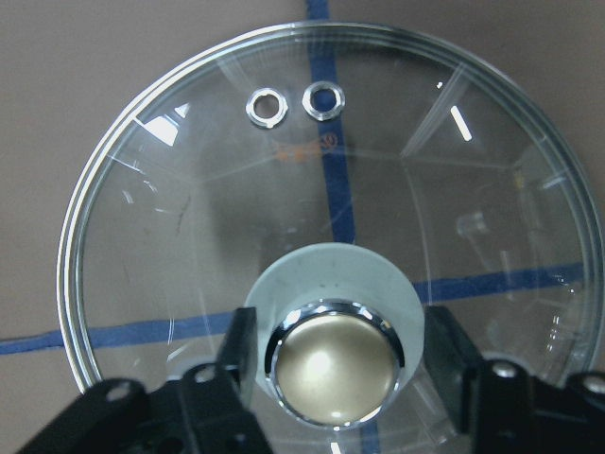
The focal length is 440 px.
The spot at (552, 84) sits 18.6 cm from the camera.
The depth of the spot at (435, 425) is 21.4 cm.
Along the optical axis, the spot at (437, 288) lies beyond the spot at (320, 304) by 6.5 cm.
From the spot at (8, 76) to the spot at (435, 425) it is 24.8 cm.
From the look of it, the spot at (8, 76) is 18.5 cm from the camera.
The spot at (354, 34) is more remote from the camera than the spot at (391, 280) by 3.0 cm.
